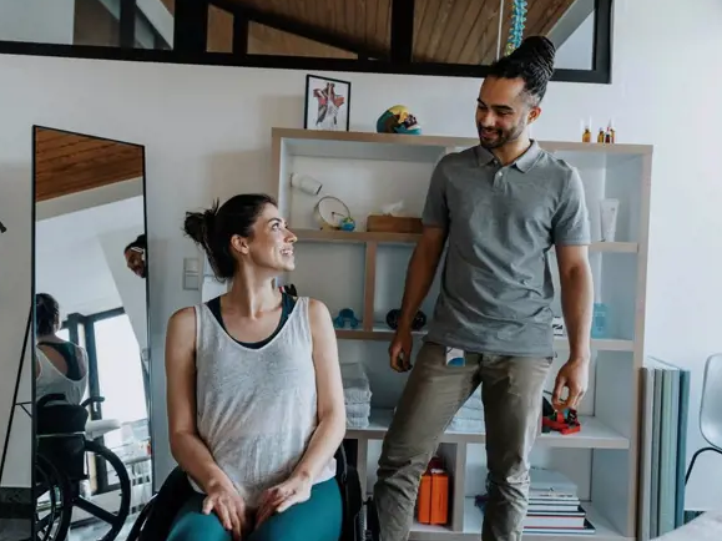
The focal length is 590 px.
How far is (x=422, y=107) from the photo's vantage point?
245 centimetres

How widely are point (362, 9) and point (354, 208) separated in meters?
0.86

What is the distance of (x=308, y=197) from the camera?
2475mm

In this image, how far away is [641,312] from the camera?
213 centimetres

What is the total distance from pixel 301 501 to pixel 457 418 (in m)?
0.98

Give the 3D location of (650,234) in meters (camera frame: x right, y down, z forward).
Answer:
(1.21, -0.15, 2.46)

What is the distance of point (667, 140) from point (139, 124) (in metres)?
2.19

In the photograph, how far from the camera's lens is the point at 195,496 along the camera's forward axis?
1372 millimetres

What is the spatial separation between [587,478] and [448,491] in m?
0.73

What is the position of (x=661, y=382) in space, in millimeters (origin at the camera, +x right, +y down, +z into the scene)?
(1074, 399, 2105)

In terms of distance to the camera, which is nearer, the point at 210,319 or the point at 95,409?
the point at 210,319

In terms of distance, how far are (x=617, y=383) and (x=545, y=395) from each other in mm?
288

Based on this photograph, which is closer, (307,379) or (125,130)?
(307,379)

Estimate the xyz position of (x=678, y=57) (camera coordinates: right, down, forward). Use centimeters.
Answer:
(133, -89, 246)

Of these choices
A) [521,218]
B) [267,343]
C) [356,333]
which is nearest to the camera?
[267,343]

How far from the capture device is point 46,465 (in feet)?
6.76

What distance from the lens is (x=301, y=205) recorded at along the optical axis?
247 cm

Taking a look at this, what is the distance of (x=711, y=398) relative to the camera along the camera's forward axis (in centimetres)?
235

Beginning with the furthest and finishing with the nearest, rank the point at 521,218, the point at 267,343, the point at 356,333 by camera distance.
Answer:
the point at 356,333 > the point at 521,218 > the point at 267,343

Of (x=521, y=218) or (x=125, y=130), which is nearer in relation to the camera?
(x=521, y=218)

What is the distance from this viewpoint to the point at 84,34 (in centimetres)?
249

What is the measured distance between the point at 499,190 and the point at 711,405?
1.39 metres

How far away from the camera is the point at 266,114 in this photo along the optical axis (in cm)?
245
